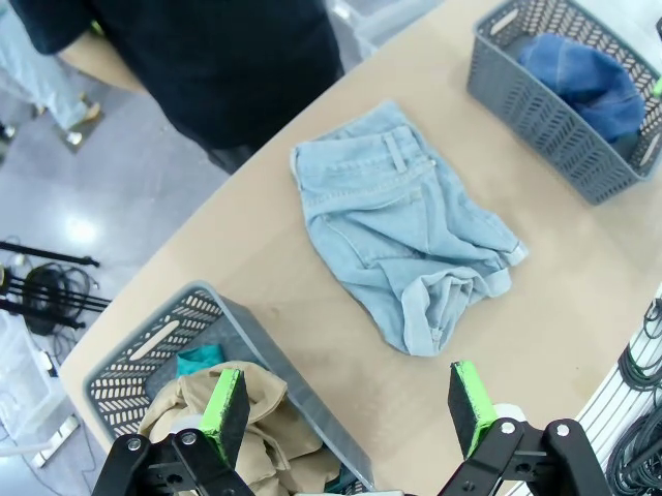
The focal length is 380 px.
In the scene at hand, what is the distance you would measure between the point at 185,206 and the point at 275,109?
40.36 inches

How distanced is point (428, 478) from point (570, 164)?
464mm

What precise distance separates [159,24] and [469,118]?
1.471 feet

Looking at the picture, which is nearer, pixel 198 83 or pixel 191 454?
pixel 191 454

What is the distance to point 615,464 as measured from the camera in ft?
1.538

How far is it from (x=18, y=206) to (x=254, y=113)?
2042 millimetres

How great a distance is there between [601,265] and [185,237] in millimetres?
605

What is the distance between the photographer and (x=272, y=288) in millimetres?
487

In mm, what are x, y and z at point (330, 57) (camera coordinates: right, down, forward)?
(0, -351, 625)

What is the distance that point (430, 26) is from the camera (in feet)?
1.811

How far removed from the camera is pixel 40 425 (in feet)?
4.439

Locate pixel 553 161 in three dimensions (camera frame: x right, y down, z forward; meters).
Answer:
(0.324, -0.127, 0.467)

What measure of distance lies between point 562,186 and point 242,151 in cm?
56.3

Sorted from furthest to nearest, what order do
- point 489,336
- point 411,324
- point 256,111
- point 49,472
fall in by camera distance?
point 49,472
point 256,111
point 489,336
point 411,324

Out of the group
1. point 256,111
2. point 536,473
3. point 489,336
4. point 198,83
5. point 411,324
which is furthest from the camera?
point 256,111

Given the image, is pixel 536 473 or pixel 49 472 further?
pixel 49 472

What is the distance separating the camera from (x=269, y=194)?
1.692 feet

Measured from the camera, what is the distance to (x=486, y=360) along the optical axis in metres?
0.435

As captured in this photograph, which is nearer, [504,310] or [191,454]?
[191,454]

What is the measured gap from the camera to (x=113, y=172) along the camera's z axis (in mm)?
1599

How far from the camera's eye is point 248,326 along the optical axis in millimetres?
400

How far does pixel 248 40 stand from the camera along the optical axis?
0.463 m

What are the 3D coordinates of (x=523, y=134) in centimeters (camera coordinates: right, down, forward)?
(28.2, -16.7, 47.9)
